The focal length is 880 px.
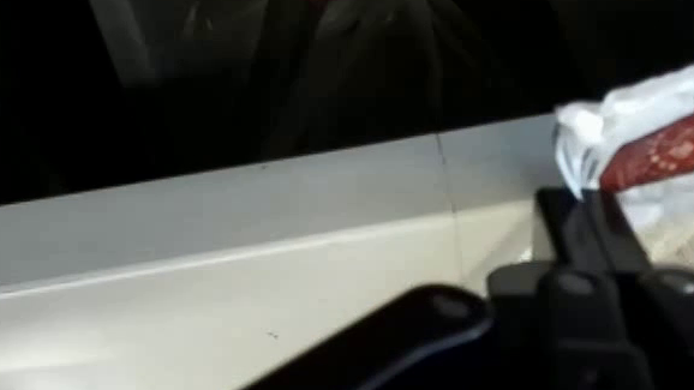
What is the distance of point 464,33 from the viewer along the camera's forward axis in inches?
28.69

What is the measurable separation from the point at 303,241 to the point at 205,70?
38.3 cm

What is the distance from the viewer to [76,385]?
0.29m

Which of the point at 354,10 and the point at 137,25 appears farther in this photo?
the point at 354,10

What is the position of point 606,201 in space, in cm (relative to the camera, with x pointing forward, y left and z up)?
(15.8, -4.8, -0.1)

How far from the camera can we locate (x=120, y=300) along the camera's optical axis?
264 millimetres

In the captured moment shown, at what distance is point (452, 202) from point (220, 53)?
403mm

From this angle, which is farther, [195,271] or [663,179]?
[195,271]

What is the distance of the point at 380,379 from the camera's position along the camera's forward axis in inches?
4.18

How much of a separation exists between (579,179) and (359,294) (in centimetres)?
12.6

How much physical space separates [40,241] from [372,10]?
514 millimetres

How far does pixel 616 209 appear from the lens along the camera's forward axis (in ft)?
0.51

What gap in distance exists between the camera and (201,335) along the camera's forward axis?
27.8 centimetres

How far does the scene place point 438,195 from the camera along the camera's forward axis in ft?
0.84

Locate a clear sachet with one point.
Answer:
(692, 137)

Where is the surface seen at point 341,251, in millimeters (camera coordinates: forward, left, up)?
(257, 1, -16)

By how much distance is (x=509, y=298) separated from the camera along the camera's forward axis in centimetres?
13.5

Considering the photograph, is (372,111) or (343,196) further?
(372,111)
